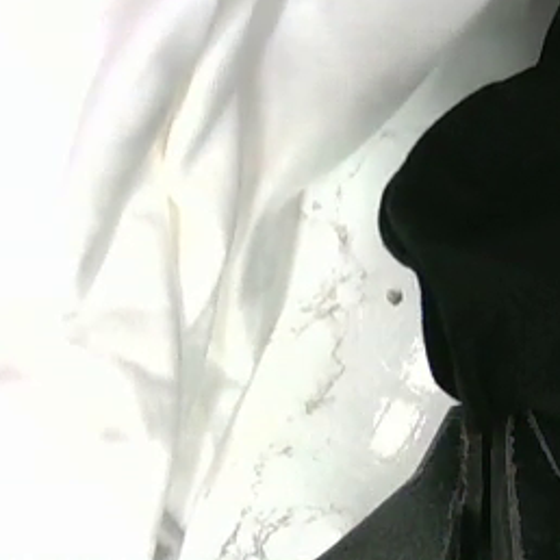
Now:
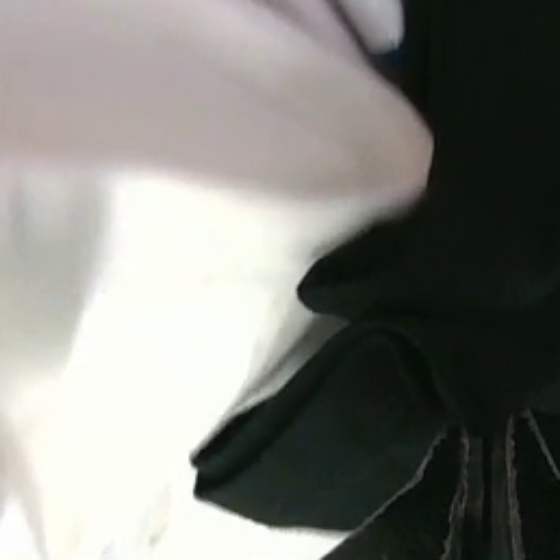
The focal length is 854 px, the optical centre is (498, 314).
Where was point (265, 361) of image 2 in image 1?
[403, 80]
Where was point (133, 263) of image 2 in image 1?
out of view
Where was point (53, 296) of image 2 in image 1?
out of view
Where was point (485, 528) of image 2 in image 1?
on the gripper
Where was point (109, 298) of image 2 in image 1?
out of view
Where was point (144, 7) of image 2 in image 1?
out of view
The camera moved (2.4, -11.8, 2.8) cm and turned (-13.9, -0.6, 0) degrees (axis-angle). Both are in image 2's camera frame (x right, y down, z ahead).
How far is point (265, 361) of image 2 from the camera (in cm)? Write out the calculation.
In image 1: (403, 80)
Lens distortion: small
Corrected for the turn = (403, 80) rotated by (13.9, 0.6, 0) degrees = (403, -163)
Disparity in y = -163 - 361 = -524 px
Pixels from centre = -163 - 314 = -477 px
Depth = (focal length * move down - pixels from centre * move ahead) / disparity = (854 * (-11.8) - (-477) * 2.8) / (-524) = (-10077.2 - (-1335.6)) / (-524) = -8741.6 / (-524) = 16.7 cm
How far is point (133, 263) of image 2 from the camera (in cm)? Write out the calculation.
In image 1: out of view, so can't triangulate
Depth ≈ 11.9 cm
